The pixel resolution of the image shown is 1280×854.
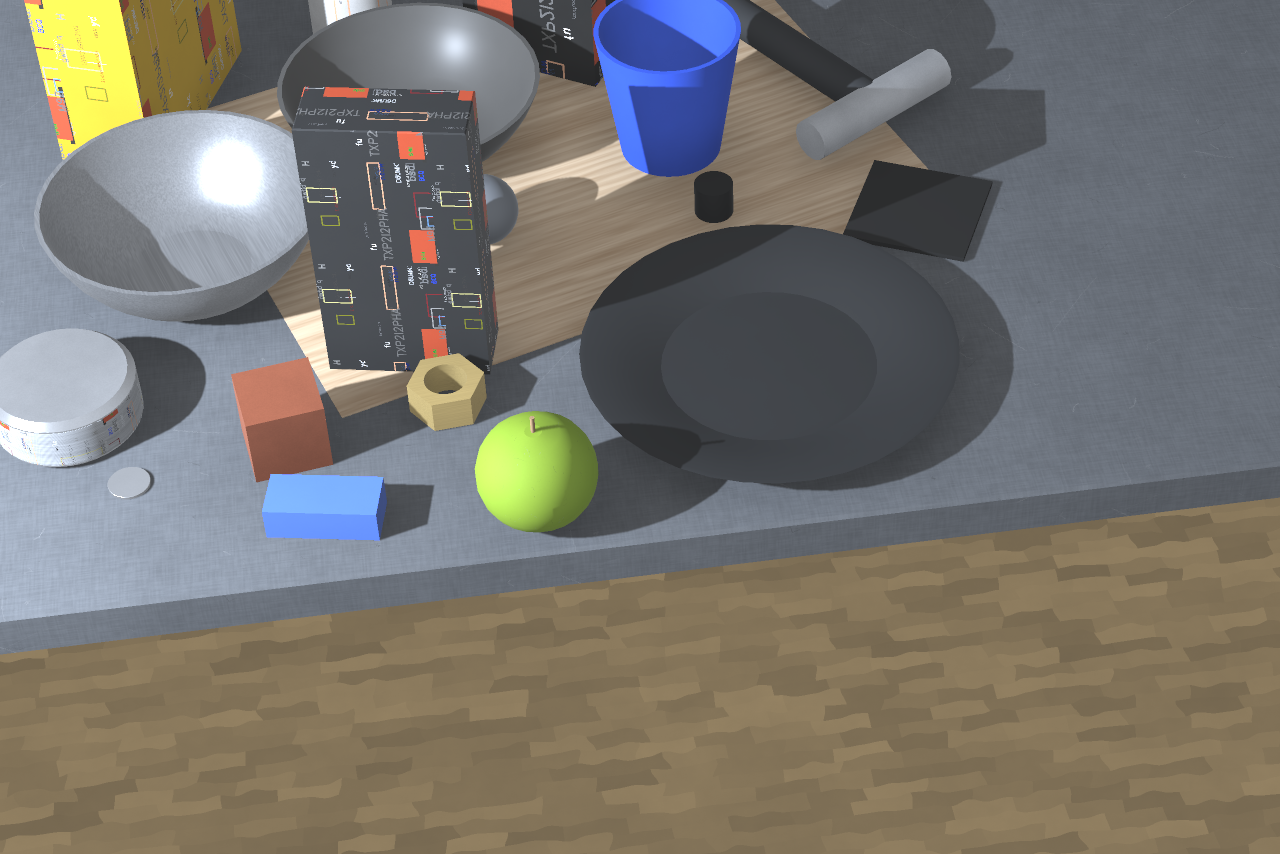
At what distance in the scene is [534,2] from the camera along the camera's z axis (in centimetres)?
168.9

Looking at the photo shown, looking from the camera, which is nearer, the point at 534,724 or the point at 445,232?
the point at 445,232

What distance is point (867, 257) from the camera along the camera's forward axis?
156.4 centimetres

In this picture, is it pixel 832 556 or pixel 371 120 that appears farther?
pixel 832 556

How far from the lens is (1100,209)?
5.290ft

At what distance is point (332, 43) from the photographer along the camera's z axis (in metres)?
1.691

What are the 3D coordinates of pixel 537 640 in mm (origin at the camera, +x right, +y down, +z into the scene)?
(-92, 192, 2384)

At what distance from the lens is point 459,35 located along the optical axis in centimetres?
170.3

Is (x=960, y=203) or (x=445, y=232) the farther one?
(x=960, y=203)

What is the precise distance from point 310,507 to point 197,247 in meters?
0.254

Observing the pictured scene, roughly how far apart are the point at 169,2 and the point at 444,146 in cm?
30.8

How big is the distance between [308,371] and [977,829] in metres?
0.956

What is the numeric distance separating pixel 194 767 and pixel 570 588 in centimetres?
37.9

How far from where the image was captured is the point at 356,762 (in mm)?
2292

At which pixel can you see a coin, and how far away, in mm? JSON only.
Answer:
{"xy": [129, 483], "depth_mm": 1471}

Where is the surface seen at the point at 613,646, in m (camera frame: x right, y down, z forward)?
(-0.024, 0.197, 2.375)

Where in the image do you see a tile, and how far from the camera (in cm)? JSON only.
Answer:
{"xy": [918, 210], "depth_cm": 161.2}

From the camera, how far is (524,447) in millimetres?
1399

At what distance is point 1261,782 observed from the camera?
2242 mm
